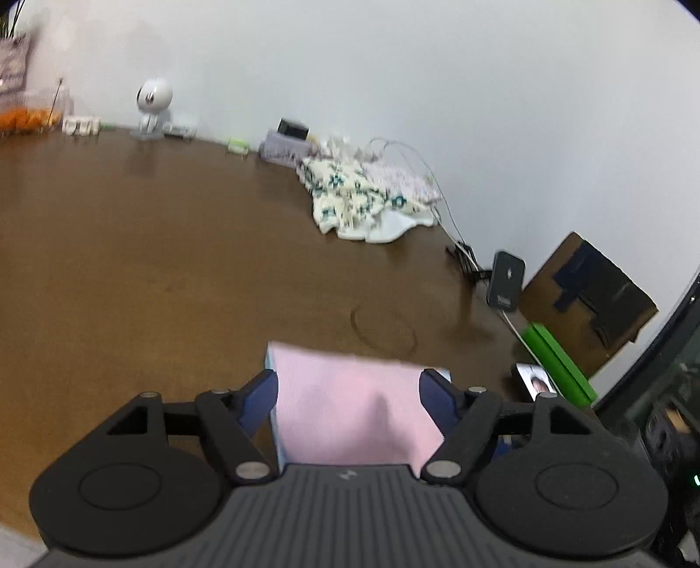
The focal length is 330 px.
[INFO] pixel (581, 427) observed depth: 6.9 cm
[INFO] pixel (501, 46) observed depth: 64.0 cm
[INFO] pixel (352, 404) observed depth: 20.8 cm
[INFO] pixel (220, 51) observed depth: 54.7 cm
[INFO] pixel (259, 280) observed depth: 32.5 cm
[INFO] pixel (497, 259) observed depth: 45.7 cm
